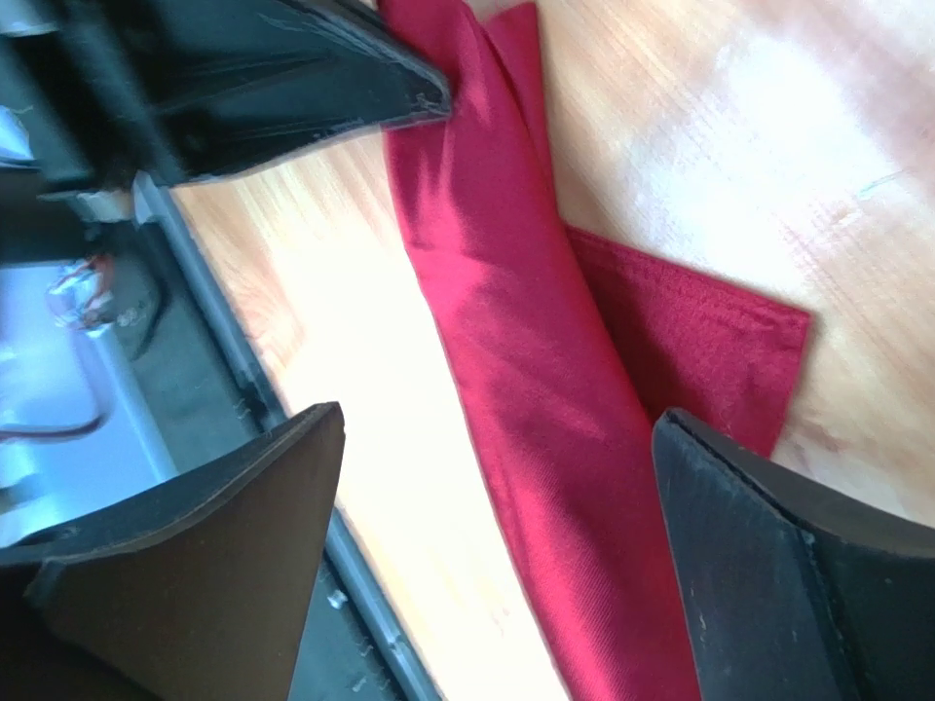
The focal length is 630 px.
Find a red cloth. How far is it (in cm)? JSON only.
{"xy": [593, 334], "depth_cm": 16.6}
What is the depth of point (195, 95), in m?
0.16
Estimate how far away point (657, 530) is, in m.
0.16
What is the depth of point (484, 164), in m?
0.18
